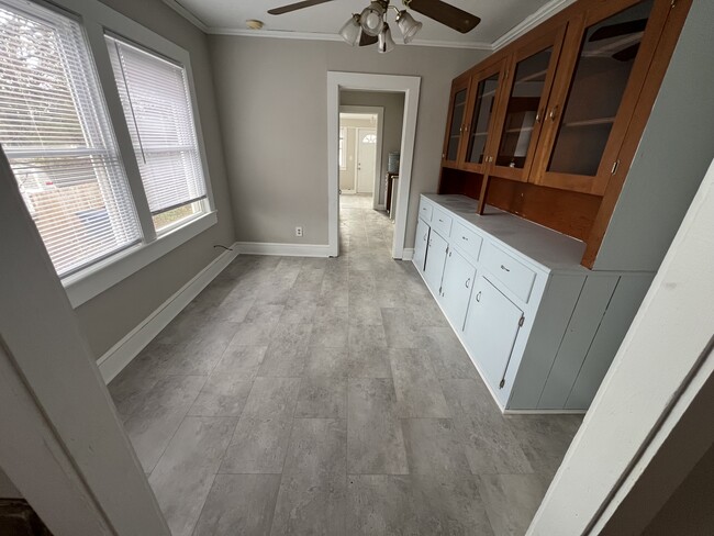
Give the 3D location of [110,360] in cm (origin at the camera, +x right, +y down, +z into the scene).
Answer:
(-158, 60, 177)

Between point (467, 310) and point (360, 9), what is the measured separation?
104 inches

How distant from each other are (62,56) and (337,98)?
2267 millimetres

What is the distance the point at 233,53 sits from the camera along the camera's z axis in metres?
2.97

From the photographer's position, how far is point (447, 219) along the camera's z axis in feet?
8.20

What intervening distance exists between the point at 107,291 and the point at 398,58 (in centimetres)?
339

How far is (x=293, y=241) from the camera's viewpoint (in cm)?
381

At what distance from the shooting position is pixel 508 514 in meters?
1.17

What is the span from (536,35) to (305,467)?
2708 mm

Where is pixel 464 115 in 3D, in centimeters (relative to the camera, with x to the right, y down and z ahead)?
(104, -148, 269)

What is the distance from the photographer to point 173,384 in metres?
1.73

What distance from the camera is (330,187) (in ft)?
11.5

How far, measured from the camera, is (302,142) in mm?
3318

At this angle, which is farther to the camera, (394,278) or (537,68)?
(394,278)

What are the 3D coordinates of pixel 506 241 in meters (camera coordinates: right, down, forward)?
(0.89, -0.16, 1.63)

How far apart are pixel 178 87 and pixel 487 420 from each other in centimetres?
356

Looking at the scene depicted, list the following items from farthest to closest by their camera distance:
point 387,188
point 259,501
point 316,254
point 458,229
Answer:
point 387,188 > point 316,254 > point 458,229 > point 259,501

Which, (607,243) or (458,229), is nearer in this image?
(607,243)

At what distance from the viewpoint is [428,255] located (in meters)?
3.01

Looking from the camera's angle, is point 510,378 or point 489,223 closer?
point 510,378

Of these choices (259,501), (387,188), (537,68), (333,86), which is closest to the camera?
(259,501)

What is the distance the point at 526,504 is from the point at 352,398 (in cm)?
94

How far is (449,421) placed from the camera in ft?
5.13
